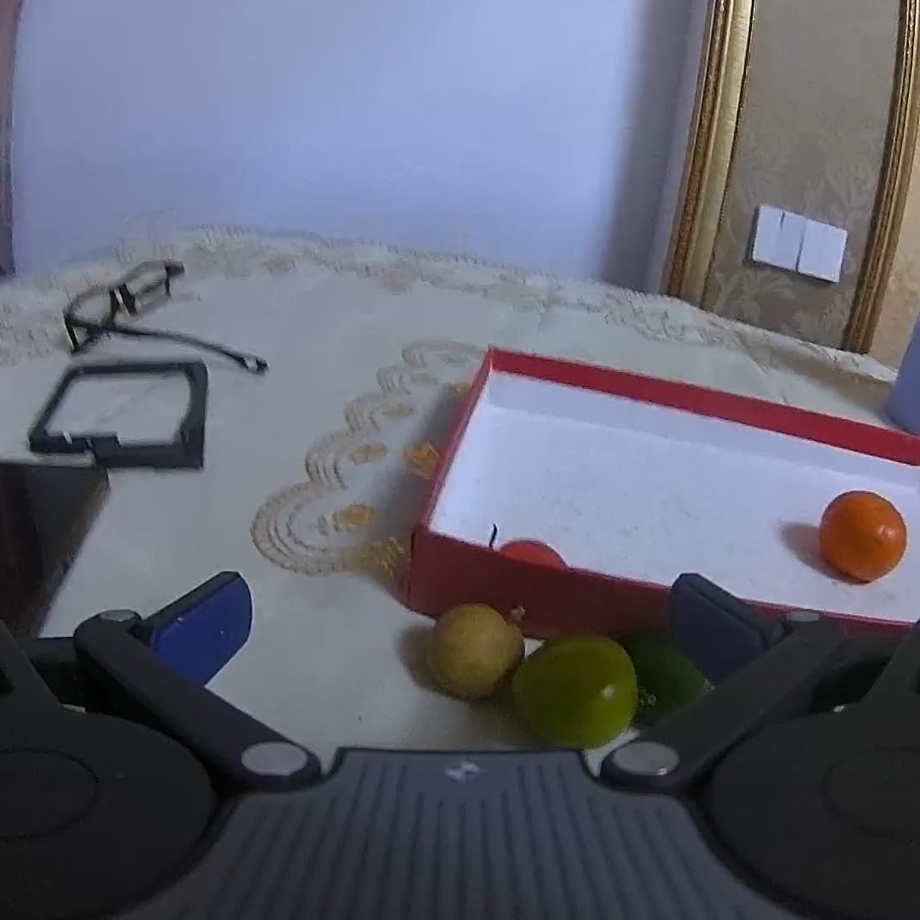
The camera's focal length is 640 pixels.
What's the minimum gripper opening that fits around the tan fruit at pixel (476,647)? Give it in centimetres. roughly 2.5 centimetres
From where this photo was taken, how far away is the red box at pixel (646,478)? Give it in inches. Somewhere near 12.2 inches.
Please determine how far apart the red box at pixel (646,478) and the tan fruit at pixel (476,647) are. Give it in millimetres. ~171 millimetres
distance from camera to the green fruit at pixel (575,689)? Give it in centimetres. Estimated at 15.5 centimetres.
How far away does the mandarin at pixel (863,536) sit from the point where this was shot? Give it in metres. 0.239 metres, roughly.
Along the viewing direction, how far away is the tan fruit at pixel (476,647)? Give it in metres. 0.169 metres or so.
